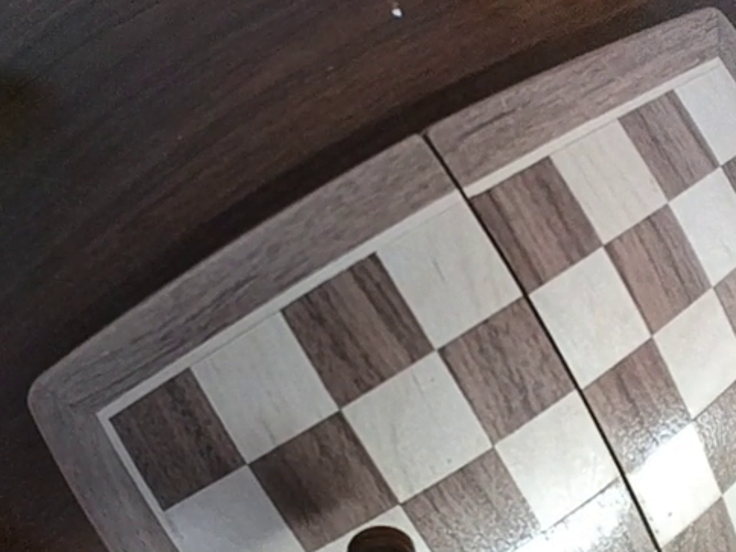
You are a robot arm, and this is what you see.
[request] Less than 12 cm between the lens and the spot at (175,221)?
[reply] no
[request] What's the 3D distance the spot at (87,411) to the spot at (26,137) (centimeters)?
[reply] about 11.4 cm
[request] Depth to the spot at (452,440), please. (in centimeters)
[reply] about 13.0 cm
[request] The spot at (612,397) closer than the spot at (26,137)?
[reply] yes
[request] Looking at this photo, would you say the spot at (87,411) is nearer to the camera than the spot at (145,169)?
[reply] yes
